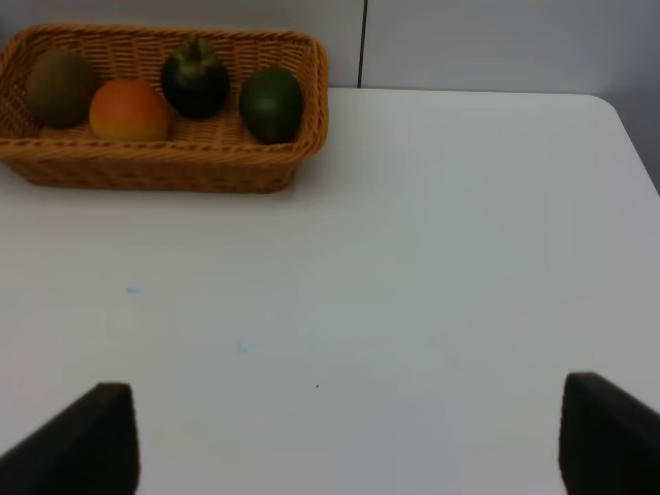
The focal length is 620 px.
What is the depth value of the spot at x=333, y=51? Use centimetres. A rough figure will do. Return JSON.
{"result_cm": 65}
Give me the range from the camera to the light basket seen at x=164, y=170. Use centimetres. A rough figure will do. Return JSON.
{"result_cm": 52}
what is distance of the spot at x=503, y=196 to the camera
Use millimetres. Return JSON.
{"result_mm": 569}
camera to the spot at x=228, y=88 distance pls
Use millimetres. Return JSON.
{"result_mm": 594}
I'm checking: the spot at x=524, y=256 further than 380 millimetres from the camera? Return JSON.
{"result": true}
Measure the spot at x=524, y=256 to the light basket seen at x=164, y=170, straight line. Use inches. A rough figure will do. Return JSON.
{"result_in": 12}
